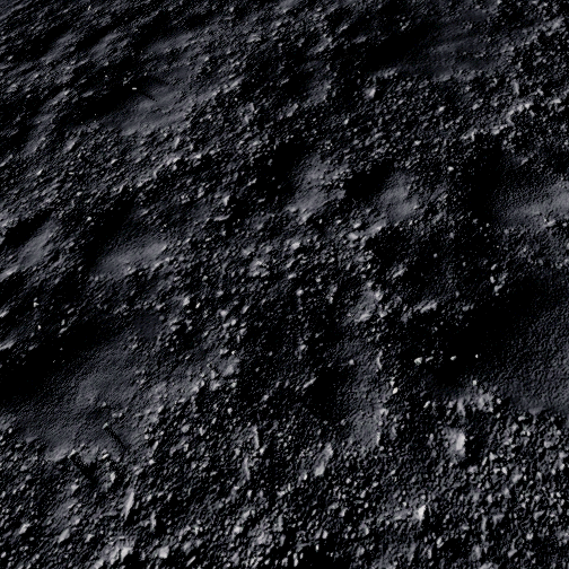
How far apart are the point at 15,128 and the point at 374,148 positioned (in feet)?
17.7

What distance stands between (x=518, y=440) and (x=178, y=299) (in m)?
3.09

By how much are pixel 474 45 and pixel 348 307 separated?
4.06m

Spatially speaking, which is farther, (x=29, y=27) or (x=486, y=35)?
(x=29, y=27)

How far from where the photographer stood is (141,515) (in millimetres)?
2702

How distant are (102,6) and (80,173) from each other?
446 cm

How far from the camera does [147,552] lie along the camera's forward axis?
101 inches

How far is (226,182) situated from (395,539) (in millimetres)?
3785

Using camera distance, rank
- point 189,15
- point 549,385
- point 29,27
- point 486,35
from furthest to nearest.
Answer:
point 29,27 → point 189,15 → point 486,35 → point 549,385

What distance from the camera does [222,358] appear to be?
3.24 metres

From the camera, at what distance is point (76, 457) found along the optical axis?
9.78 feet

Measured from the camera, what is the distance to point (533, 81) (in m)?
4.39

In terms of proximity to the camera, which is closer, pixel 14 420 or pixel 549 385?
pixel 549 385

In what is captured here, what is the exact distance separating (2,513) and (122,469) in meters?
1.04

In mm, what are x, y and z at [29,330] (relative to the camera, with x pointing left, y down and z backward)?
(2651, 480, -3679)

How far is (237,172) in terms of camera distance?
4360 millimetres

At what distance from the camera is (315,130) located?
4.52 m

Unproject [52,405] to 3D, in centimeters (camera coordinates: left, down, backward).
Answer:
(214, 112, -324)

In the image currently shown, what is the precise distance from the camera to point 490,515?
2.43m

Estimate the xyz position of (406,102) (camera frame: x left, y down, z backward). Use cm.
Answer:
(-148, -221, -453)

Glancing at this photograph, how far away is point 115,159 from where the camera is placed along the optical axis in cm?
482

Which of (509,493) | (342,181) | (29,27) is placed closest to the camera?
(509,493)

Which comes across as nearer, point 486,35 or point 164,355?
point 164,355
